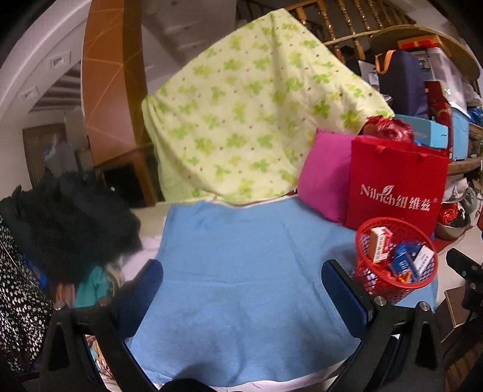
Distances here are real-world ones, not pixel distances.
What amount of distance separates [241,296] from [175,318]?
0.632 feet

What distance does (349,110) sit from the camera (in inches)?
27.63

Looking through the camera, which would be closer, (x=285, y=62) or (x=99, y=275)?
(x=99, y=275)

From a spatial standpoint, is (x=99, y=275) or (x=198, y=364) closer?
(x=198, y=364)

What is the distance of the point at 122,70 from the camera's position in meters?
0.792

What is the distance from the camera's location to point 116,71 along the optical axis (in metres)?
0.785

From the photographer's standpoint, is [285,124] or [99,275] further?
[285,124]

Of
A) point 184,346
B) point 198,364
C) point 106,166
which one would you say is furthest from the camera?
point 106,166

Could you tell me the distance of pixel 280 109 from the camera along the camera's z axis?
3.555 ft

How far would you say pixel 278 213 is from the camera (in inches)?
33.12

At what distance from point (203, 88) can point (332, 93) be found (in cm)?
80.7

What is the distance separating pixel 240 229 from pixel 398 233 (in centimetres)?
59.6

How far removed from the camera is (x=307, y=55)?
84.5 centimetres

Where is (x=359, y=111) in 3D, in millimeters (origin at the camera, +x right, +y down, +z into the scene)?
(525, -391, 650)

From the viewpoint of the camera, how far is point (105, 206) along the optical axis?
696 millimetres

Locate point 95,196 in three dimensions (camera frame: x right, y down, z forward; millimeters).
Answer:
(-698, -7, 695)

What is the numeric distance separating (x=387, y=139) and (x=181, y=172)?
3.841 ft

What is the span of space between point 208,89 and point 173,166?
1.902 feet

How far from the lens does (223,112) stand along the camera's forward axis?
1.129 meters

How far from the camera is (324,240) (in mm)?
584

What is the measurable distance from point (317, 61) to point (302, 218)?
2.970 feet

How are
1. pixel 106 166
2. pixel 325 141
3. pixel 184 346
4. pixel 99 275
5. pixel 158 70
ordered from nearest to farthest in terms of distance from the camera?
1. pixel 184 346
2. pixel 99 275
3. pixel 325 141
4. pixel 106 166
5. pixel 158 70

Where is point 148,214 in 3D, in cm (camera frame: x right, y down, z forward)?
(-52.1, 10.1, 95.3)
